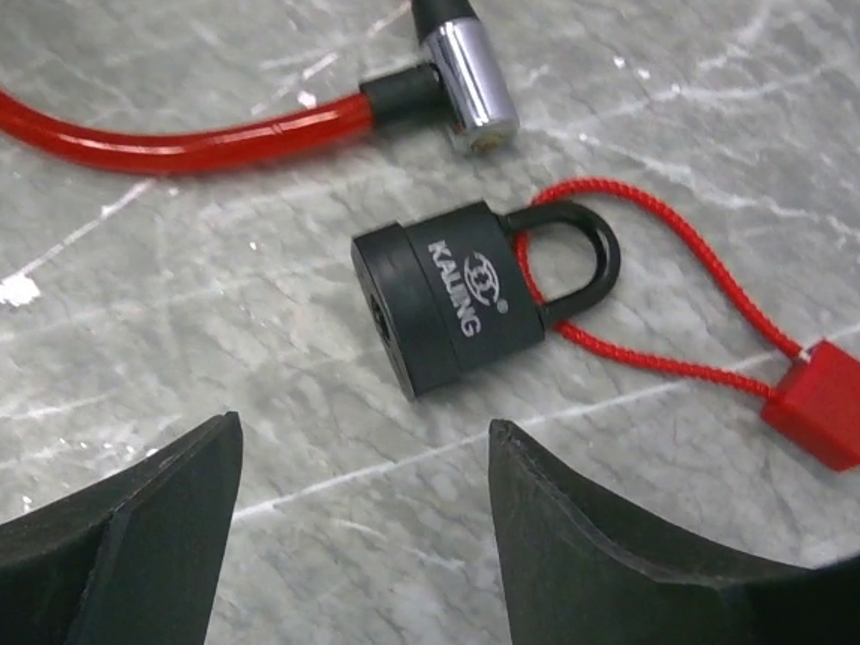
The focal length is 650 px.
The sideways correction needed to align the end effector with the black padlock is 2.9 centimeters right.
The black padlock lies ahead of the gripper tips, along the gripper axis, by 6.1 centimeters.
I need to move sideways to line up with the red tag near x=833, y=409, and the move is 15.1 centimeters right.
From where the picture was taken, the red tag near x=833, y=409 is about 20.9 centimeters away.
